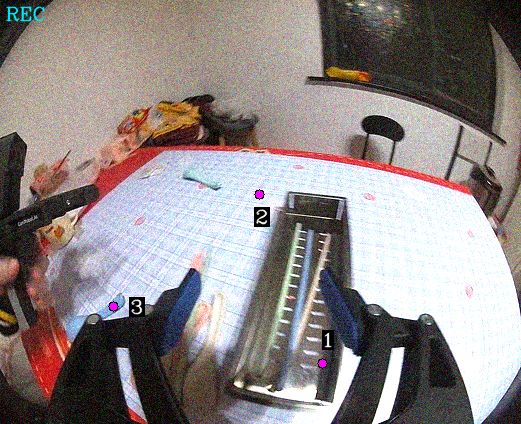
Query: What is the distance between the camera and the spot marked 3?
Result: Approx. 21.2 centimetres
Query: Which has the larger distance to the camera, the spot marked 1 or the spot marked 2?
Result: The spot marked 2
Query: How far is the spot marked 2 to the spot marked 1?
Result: Approx. 30.8 centimetres
